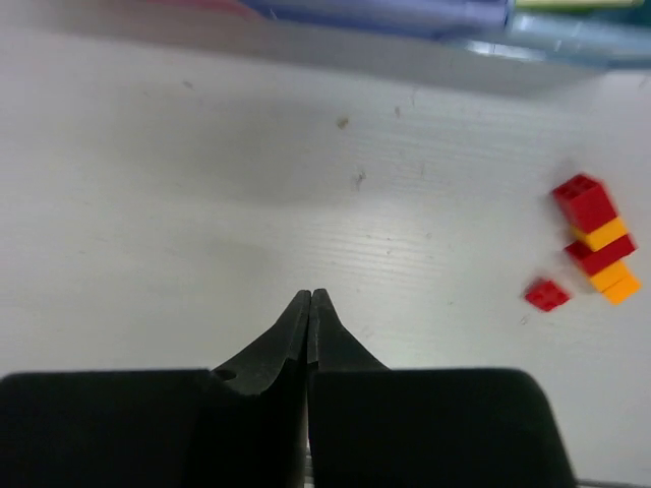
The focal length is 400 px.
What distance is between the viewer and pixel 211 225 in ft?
0.671

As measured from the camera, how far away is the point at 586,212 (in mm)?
179

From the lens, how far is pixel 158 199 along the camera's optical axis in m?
0.200

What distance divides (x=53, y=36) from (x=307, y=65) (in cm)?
11.1

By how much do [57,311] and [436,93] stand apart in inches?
9.27

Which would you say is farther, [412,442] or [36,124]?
[36,124]

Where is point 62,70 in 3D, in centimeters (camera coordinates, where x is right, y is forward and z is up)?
(-11.9, 17.8, 7.9)

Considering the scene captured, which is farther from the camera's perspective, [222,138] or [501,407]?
[222,138]

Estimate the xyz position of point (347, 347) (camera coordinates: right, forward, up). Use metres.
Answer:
(0.004, 0.090, -0.022)

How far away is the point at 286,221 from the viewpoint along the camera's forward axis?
0.664 feet

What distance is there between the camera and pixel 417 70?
0.172 metres

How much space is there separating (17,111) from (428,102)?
0.190 metres

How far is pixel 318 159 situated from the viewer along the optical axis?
0.189 m

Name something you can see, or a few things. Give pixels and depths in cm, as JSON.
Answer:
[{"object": "loose red lego", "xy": [546, 294], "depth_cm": 20.8}]

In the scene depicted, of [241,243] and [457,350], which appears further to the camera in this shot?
[457,350]

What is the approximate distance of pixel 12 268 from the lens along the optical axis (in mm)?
219

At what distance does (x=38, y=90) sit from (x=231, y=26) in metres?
0.095

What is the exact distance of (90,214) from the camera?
0.671 feet
